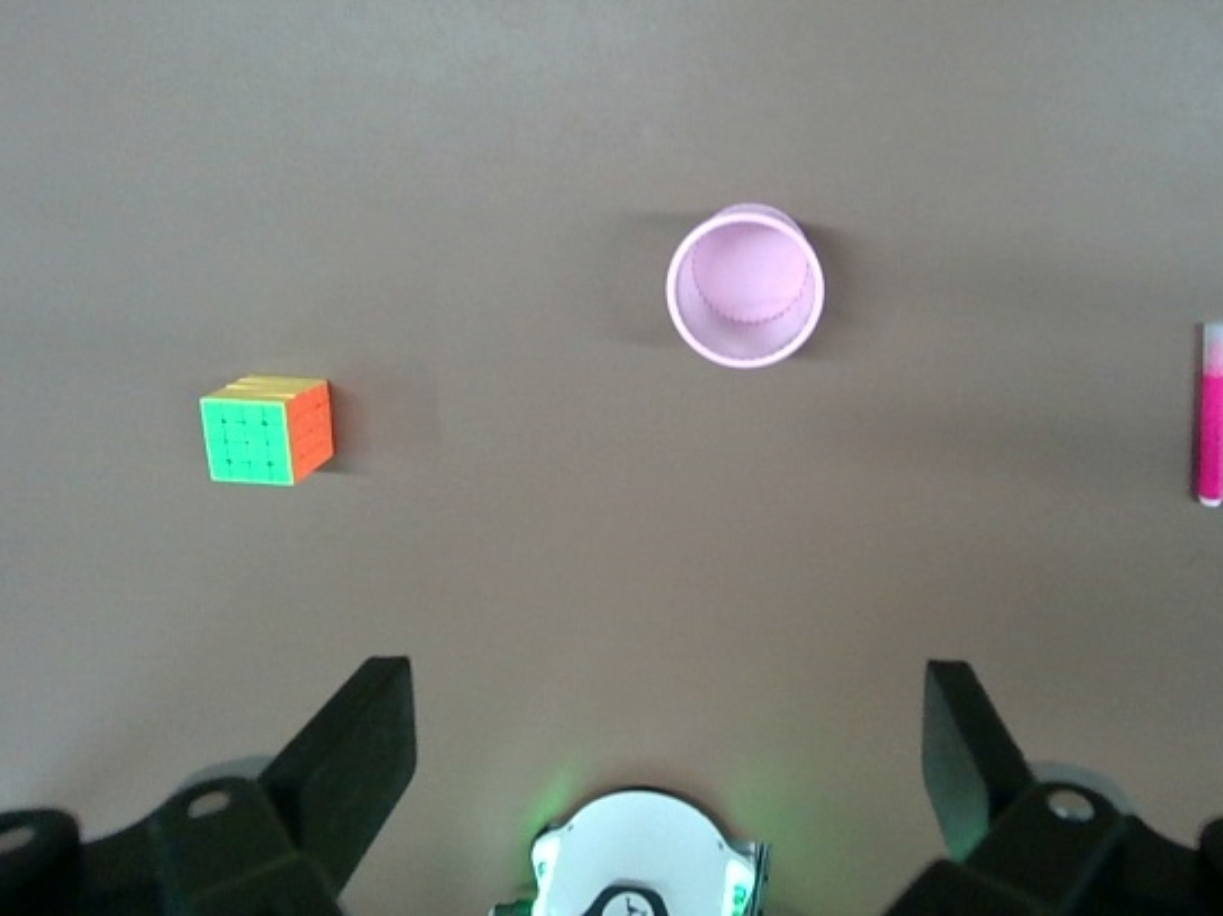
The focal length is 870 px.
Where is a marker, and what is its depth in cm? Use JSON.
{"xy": [1217, 332], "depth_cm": 58.0}
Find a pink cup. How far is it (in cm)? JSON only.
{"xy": [744, 276], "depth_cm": 58.2}
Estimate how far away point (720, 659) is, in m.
0.68
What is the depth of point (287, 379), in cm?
62.8
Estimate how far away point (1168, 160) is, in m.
0.55
